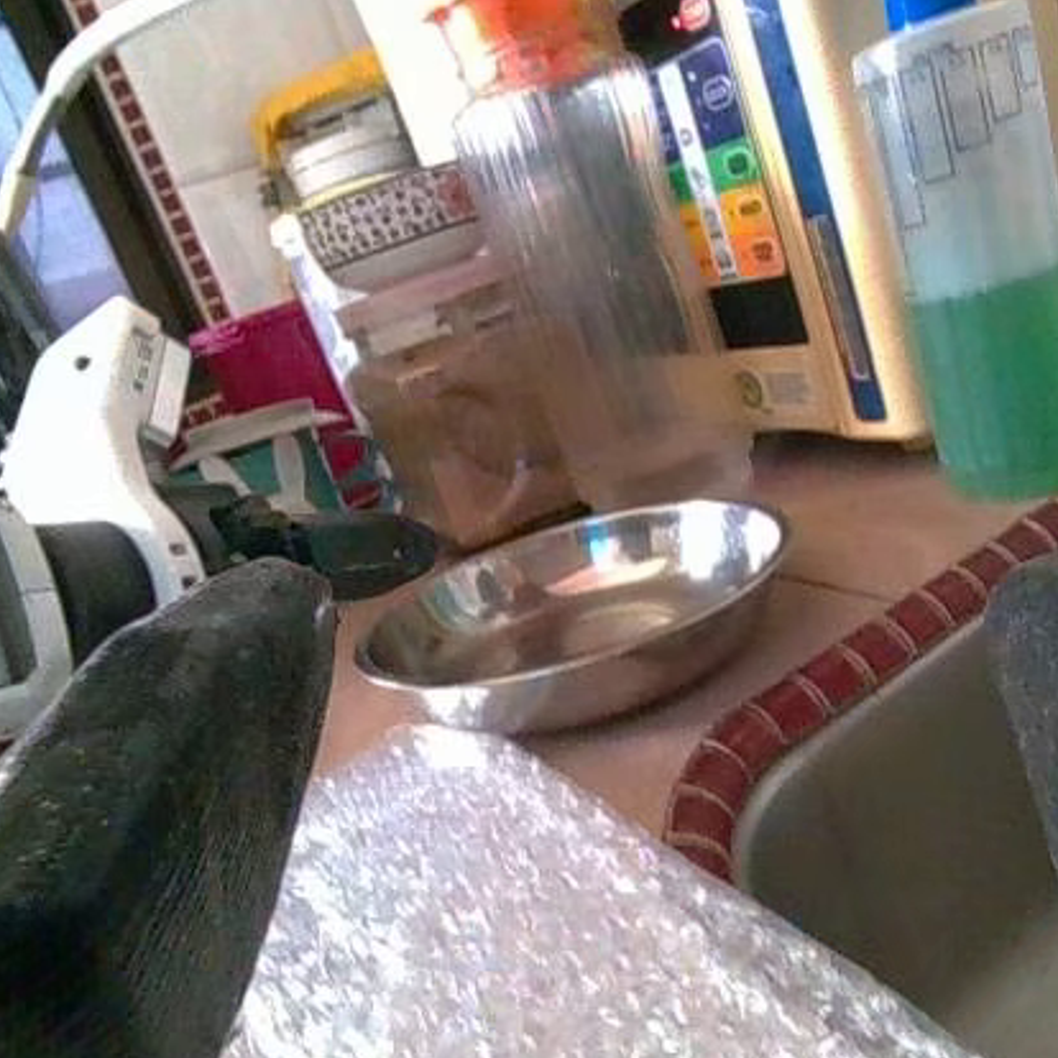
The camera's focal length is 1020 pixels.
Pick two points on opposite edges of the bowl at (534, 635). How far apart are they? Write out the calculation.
Physical size ≈ 13.9 cm
Edges: (373, 684), (777, 563)
Size in the image = √((777 − 373)² + (684 − 563)²) = 422 px
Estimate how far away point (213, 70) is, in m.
0.86
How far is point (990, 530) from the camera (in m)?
0.37
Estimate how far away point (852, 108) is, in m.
0.38
